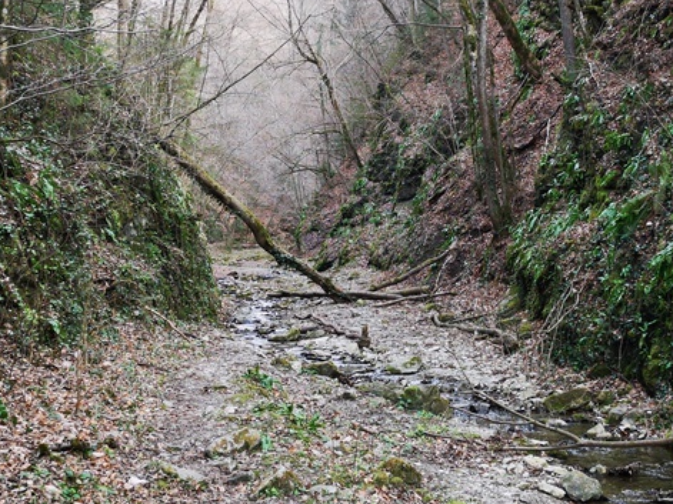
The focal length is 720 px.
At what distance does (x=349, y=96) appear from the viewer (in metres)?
33.7

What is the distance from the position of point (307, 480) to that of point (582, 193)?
9005mm

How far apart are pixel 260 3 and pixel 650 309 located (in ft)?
77.0

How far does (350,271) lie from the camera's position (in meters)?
25.0

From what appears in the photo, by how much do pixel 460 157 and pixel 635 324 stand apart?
12.3 m

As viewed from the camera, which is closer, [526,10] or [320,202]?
[526,10]

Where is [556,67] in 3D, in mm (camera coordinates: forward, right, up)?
(17951, 5697, 4759)

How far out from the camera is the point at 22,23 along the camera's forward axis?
9443 millimetres

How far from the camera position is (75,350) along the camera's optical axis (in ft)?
30.3

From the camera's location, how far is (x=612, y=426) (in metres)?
8.97

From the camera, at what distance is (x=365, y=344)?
14.0 meters

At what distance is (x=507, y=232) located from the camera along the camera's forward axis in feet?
52.0

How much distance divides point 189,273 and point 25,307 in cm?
692

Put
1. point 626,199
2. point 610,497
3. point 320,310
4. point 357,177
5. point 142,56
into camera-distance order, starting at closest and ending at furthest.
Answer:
point 610,497, point 626,199, point 142,56, point 320,310, point 357,177

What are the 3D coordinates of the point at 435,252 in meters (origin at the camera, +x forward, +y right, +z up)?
(20.03, 2.82, 0.01)

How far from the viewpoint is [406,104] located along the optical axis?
1091 inches

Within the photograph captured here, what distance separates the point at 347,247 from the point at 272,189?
13093mm

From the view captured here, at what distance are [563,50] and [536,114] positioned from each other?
1.84 meters

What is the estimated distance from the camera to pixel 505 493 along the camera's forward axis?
7268 millimetres

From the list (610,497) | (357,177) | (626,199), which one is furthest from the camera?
(357,177)

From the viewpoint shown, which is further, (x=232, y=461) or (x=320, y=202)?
(x=320, y=202)

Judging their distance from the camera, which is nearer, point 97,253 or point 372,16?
point 97,253

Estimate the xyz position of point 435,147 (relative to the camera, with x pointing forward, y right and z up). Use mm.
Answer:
(23459, 3309, 3459)
